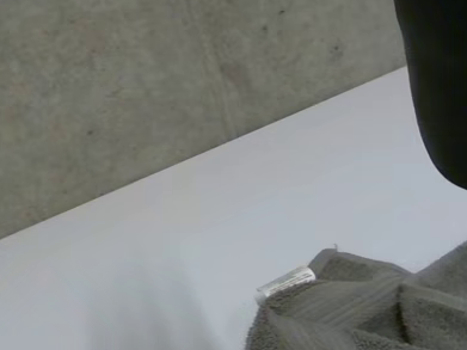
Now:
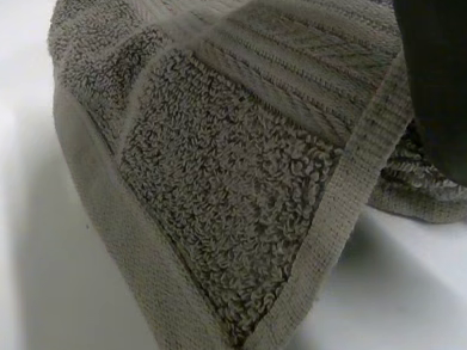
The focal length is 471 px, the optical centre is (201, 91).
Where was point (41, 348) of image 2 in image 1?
out of view
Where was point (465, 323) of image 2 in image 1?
out of view
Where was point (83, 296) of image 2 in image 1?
out of view
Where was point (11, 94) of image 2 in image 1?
out of view
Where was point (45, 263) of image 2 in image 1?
out of view
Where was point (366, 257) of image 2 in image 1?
out of view
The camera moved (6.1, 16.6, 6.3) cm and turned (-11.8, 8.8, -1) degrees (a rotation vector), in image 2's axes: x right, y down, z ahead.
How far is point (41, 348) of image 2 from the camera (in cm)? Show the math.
In image 1: out of view, so can't triangulate
Depth by eye ~ 12.9 cm
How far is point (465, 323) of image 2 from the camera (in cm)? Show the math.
In image 1: out of view, so can't triangulate
Depth by eye ~ 11.2 cm
